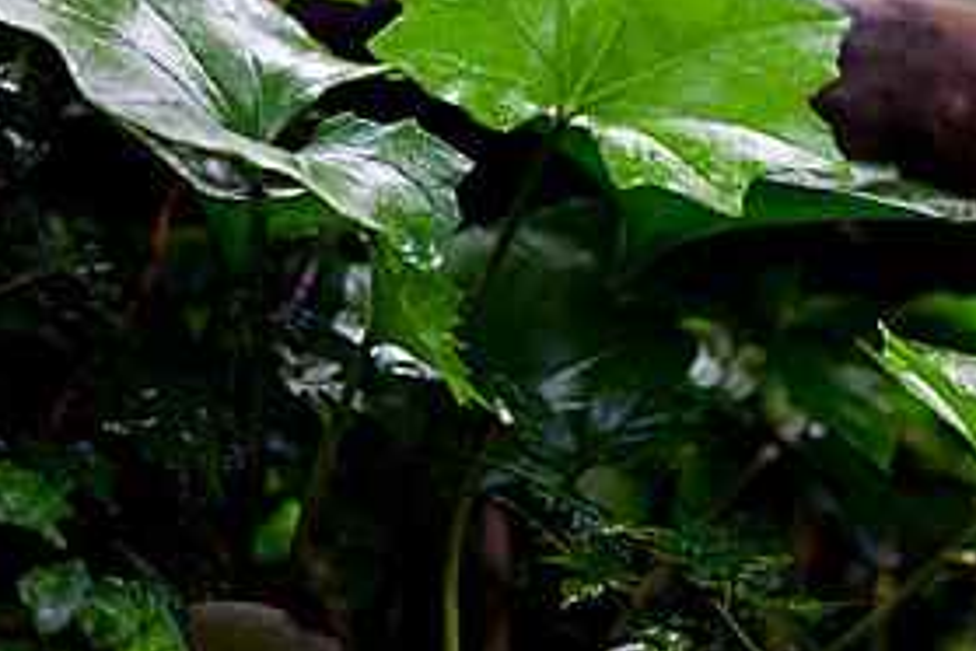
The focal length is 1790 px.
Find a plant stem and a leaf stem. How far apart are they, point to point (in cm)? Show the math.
Plant stem: pixel (257, 365), depth ~ 36.7 cm
Leaf stem: pixel (327, 456), depth ~ 35.4 cm
Difference in the image plane ~ 2.3 cm
Depth difference = 36.7 - 35.4 = 1.3 cm
Total distance = sqrt(difference in the image plane**2 + depth difference**2) = sqrt(2.3**2 + 1.3**2) = 2.6 cm
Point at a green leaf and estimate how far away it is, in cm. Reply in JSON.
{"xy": [215, 78], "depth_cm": 35.6}
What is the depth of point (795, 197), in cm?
39.8
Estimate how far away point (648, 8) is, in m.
0.390
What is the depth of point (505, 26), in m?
0.377
